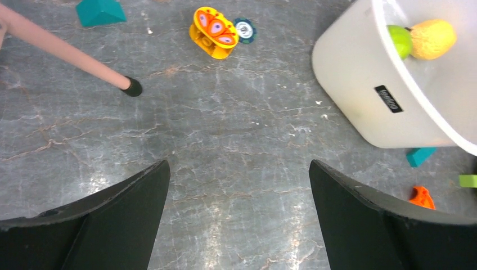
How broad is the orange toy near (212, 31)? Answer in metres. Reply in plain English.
The true width of the orange toy near (212, 31) is 0.06 metres.
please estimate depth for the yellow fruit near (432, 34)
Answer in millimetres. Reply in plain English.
The yellow fruit near (432, 34) lies at roughly 441 millimetres from the camera.
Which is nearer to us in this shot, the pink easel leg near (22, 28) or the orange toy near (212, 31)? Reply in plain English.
Looking at the pink easel leg near (22, 28) and the orange toy near (212, 31), the camera sits closer to the pink easel leg.
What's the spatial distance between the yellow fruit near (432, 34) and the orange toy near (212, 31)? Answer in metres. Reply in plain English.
The distance of the yellow fruit near (432, 34) from the orange toy near (212, 31) is about 0.41 metres.
